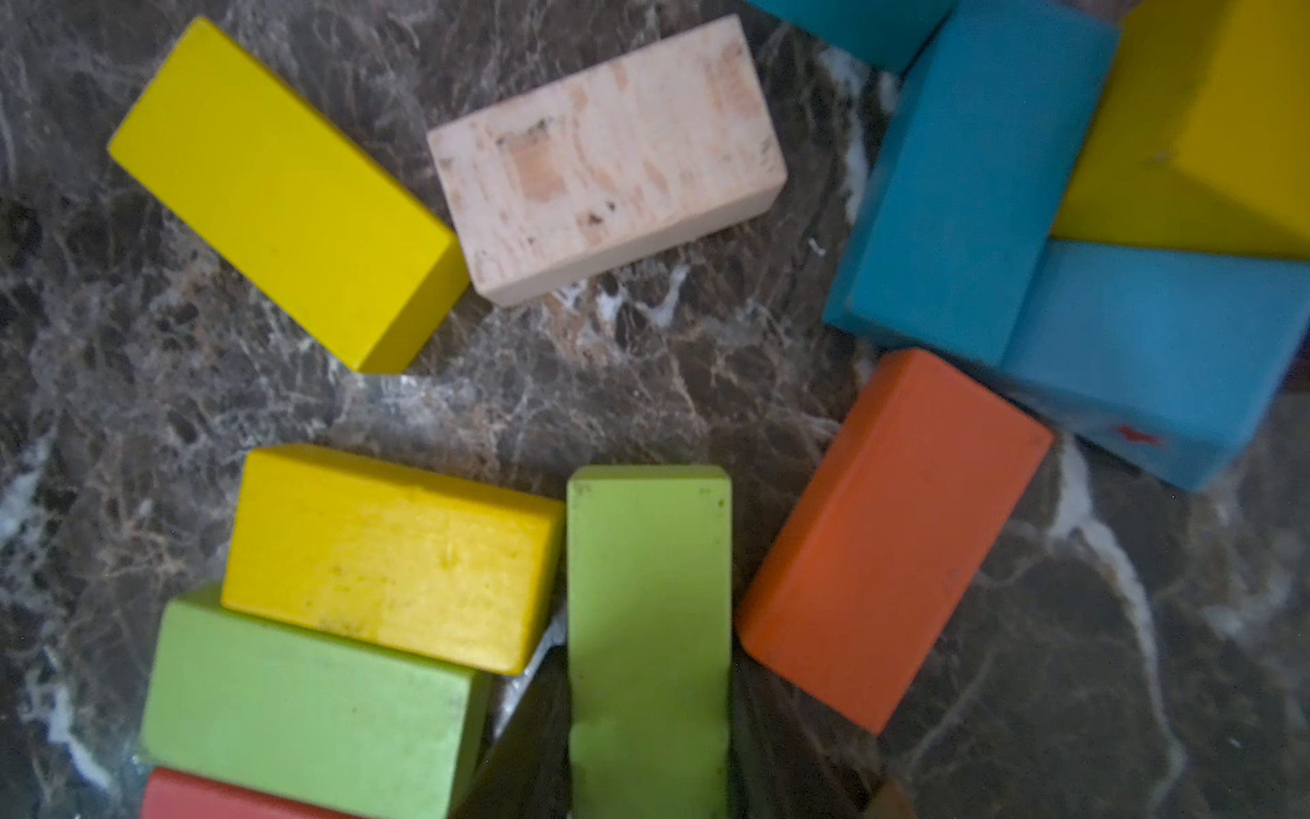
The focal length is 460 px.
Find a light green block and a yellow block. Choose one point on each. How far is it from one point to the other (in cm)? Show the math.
Light green block: at (649, 567), depth ≈ 8.2 cm
Yellow block: at (389, 553), depth ≈ 8.5 cm
Offset in the image plane ≈ 4.8 cm
Depth offset = 8.5 - 8.2 = 0.3 cm
Total distance = √(offset in the image plane² + depth offset²) = √(4.8² + 0.3²) = 4.8 cm
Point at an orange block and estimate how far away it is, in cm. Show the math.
Location: (894, 538)
Edge pixels: (798, 686), (977, 383)
Size in the image = √((977 - 798)² + (686 - 383)²) = 352 px
Actual size ≈ 6.0 cm
Distance from the camera = focal length × actual size / size in the image = 460 × 6.0 / 352 = 7.8 cm
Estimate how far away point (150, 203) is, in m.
0.099
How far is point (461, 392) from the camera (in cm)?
9.8
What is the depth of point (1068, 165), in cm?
8.0
